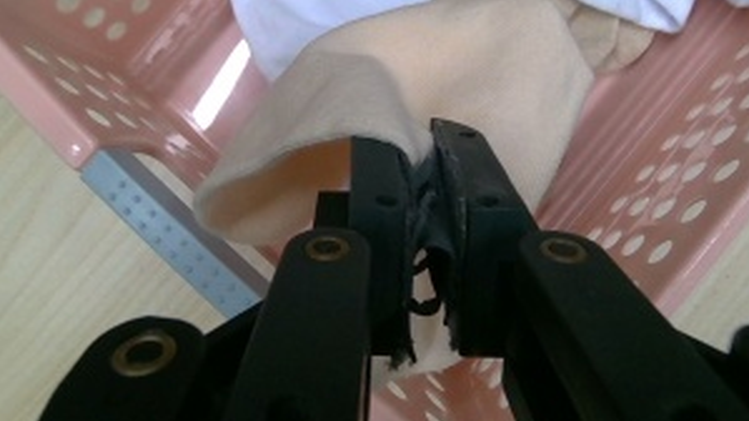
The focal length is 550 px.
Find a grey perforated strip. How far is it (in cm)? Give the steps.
Position in the image: (164, 224)
Edges: (155, 249), (189, 212)
Span in the image = √((189 - 155)² + (249 - 212)²) = 50 px
Physical span ≈ 1.3 cm
Depth = focal length · physical span / span in the image = 550 · 1.3 / 50 = 14.3 cm
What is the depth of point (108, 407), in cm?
5.1
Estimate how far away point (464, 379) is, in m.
0.188
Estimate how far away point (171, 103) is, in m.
0.237
